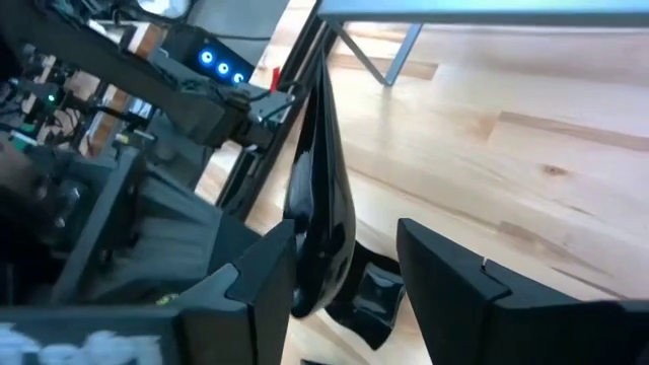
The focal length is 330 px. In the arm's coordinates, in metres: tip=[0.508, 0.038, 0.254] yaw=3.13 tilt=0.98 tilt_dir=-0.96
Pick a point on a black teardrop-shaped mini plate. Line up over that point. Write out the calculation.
Black teardrop-shaped mini plate: at (319, 203)
Where the gripper would land: (525, 284)
Offset right in the picture ≈ -0.010 m
Offset up in the picture ≈ 0.013 m
Picture right, in the arm's axes = (cos(yaw), sin(yaw)) = (cos(3.13), sin(3.13)) = (-1.000, 0.012)
Picture up, in the arm's axes = (-sin(yaw), cos(yaw)) = (-0.012, -1.000)
Move = offset right × picture right + offset up × picture up = -0.010 × (-1.000, 0.012) + 0.013 × (-0.012, -1.000) = (0.010, -0.013) m
Goal = tip + move = (0.508, 0.038) + (0.010, -0.013) = (0.518, 0.025) m
Length of the move = √(0.010² + (-0.013)²) = 0.016 m
Lined up before the move (within 0.02 m)? 0.016 < 0.02, so yes
